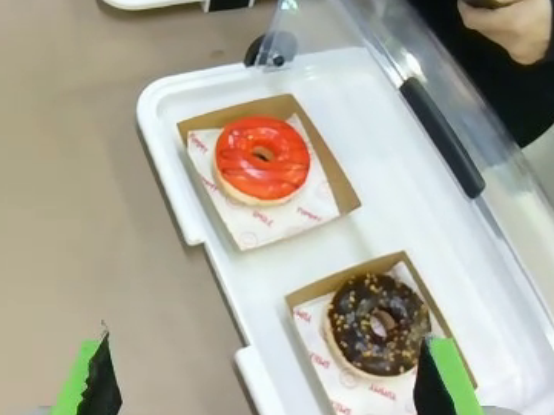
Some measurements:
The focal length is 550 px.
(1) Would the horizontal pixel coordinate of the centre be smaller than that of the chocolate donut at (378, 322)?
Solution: Yes.
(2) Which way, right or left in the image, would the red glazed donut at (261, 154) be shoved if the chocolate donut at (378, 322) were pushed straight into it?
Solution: Left.
